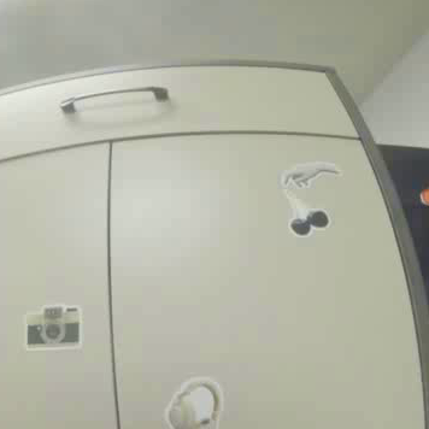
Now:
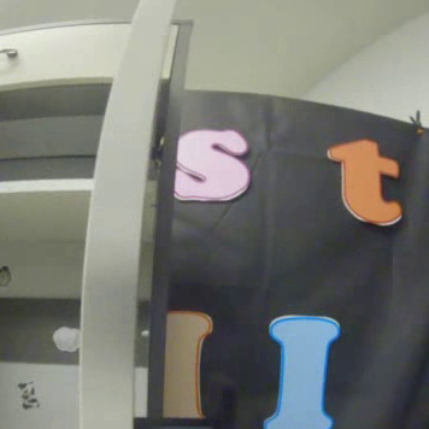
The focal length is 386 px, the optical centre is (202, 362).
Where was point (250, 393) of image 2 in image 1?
out of view
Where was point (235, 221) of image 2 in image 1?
hidden
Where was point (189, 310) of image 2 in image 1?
hidden
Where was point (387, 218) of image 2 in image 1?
out of view
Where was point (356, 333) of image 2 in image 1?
out of view
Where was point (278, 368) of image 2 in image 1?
hidden
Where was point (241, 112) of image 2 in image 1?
hidden
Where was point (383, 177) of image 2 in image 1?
out of view
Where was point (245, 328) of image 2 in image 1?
hidden
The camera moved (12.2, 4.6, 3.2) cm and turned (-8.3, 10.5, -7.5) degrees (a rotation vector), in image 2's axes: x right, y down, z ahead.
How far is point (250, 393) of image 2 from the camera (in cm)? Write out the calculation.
Same point in image 1: out of view, so can't triangulate
Depth by eye: about 59.2 cm
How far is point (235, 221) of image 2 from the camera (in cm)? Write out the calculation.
Same point in image 1: hidden, so can't triangulate
Depth by eye: about 58.0 cm
